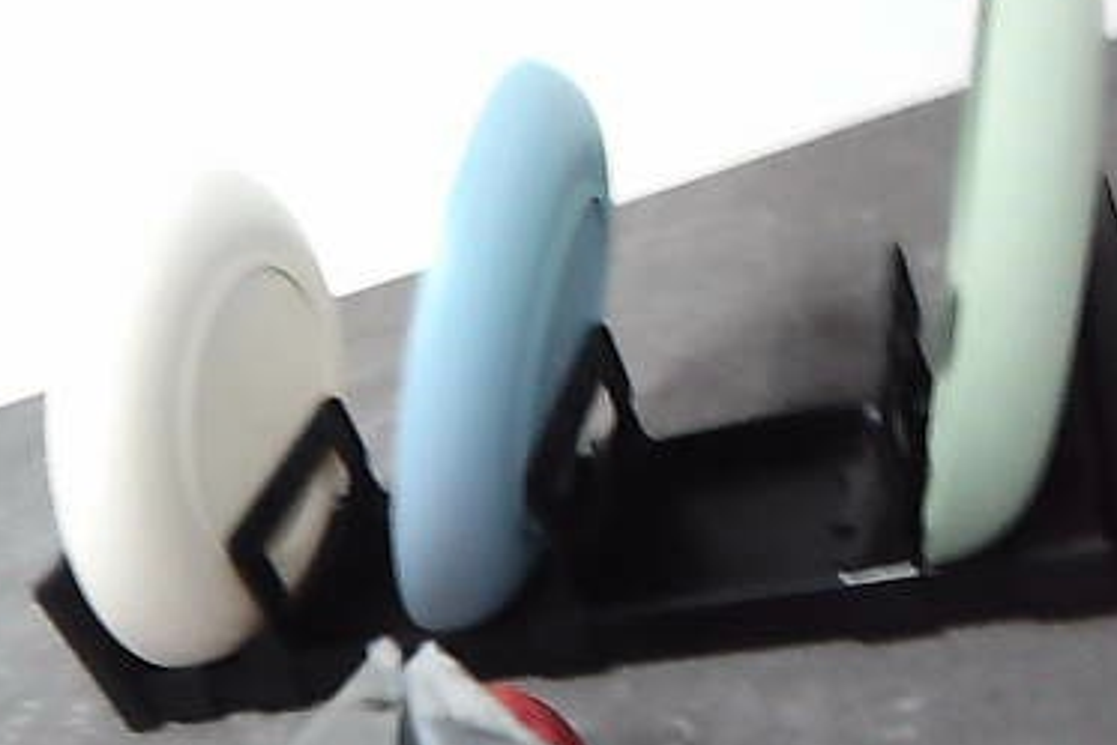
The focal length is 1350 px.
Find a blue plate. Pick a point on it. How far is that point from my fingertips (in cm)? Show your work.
Where the fingertips would meet: pixel (405, 689), depth: about 13.4 cm
Blue plate: pixel (513, 285), depth: about 38.2 cm
Ahead = object depth - fingertip depth = 38.2 - 13.4 = 24.8 cm
Right of the fingertips: about 3.0 cm
Down from the fingertips: about -6.7 cm
Distance = sqrt(ahead^2 + right^2 + down^2) = sqrt(24.8^2 + 3.0^2 + (-6.7)^2) = 25.9 cm
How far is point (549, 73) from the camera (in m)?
0.42
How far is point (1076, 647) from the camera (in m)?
0.38
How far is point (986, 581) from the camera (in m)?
0.39
